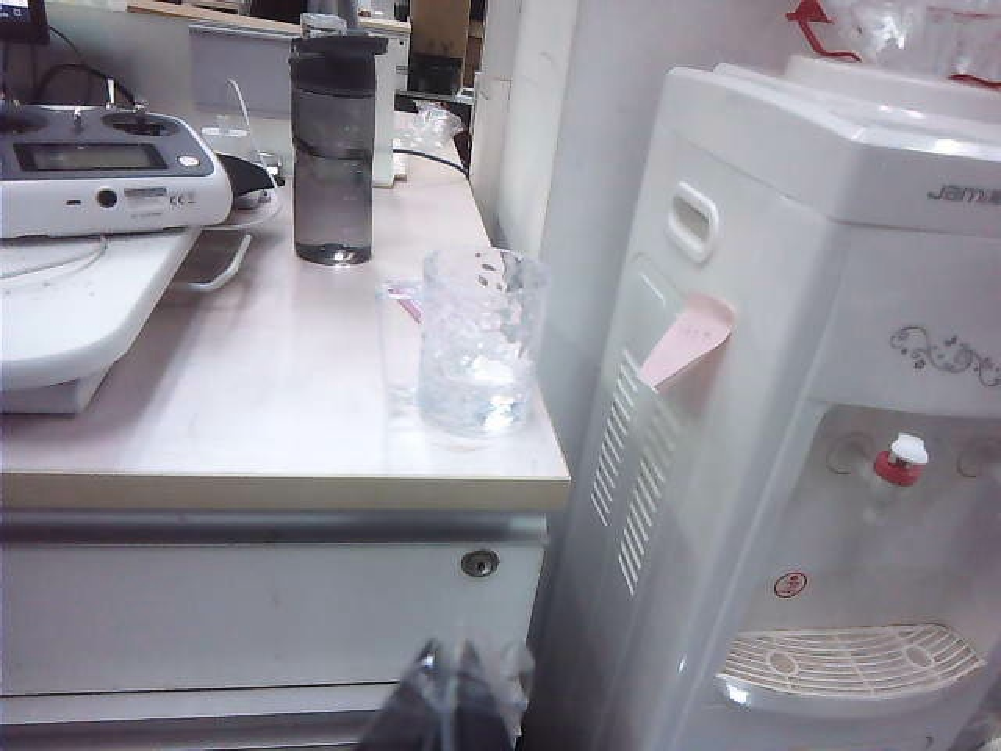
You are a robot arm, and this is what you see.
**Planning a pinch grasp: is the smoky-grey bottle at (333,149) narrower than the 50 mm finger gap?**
No.

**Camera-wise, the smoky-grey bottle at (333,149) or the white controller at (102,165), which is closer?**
It looks like the white controller is nearer.

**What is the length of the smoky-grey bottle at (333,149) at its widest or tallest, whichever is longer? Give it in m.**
I'd guess 0.194 m.

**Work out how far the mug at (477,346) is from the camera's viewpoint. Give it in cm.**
It's roughly 42.4 cm from the lens.

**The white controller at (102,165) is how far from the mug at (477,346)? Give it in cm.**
Straight line: 28.6 cm.

